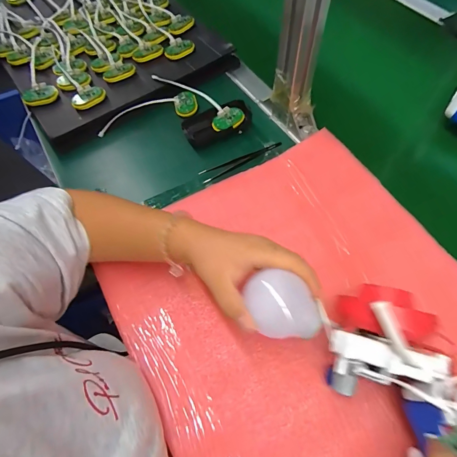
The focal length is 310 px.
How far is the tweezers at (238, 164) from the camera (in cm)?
48.0
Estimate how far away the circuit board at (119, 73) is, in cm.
53.4
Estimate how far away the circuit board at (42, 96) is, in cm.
51.7
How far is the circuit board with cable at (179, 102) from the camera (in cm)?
52.0
